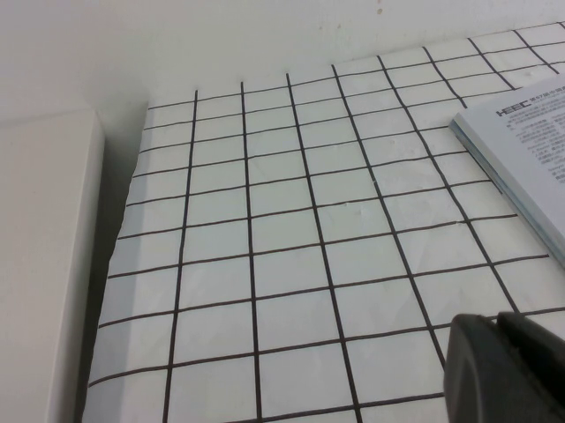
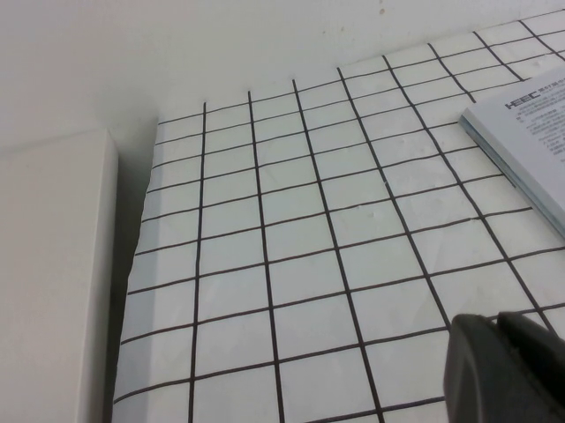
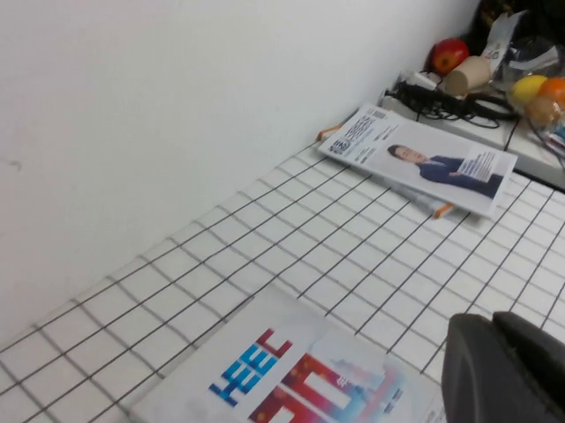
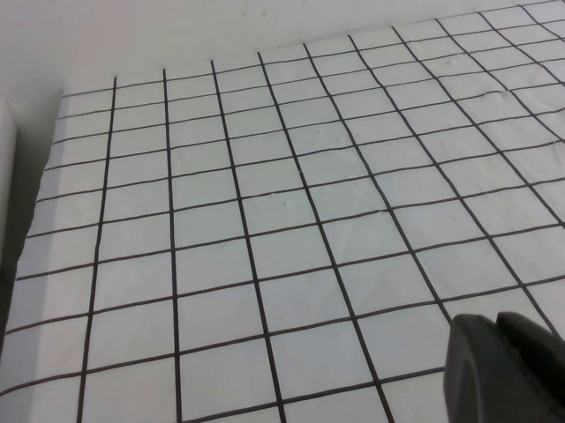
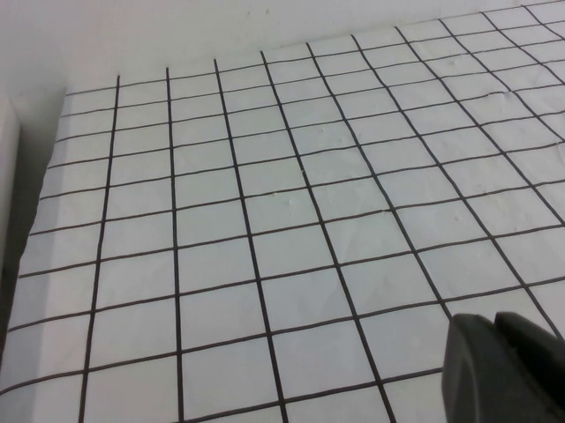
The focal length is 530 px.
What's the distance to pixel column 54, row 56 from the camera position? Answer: 492 millimeters
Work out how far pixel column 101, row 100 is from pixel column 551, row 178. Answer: 378 millimeters
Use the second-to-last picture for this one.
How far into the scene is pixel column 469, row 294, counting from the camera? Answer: 297 millimeters
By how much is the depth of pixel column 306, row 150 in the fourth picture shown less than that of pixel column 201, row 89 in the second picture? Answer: 131 millimeters
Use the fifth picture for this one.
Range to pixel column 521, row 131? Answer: 408 millimeters
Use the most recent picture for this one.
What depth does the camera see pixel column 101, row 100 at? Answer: 491 millimeters
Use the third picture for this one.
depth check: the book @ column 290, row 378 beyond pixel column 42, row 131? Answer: yes
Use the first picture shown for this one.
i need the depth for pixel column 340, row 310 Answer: 310 millimeters
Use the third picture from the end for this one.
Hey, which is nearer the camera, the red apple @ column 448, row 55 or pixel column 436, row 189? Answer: pixel column 436, row 189
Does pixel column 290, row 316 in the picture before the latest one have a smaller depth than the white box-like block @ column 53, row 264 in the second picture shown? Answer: yes
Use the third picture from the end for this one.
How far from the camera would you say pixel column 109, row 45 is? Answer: 471 millimeters
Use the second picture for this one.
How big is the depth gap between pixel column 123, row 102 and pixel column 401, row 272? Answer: 207 millimeters
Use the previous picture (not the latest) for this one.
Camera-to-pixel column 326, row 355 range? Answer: 275 millimeters
